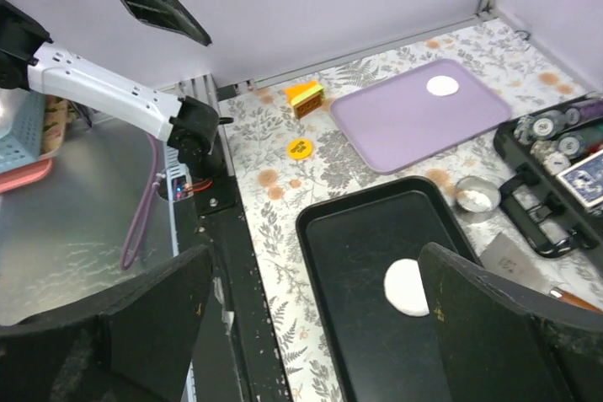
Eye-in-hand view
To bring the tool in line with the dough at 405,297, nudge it right.
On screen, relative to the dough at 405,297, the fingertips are higher.
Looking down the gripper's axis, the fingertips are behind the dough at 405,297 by 14.4 cm.
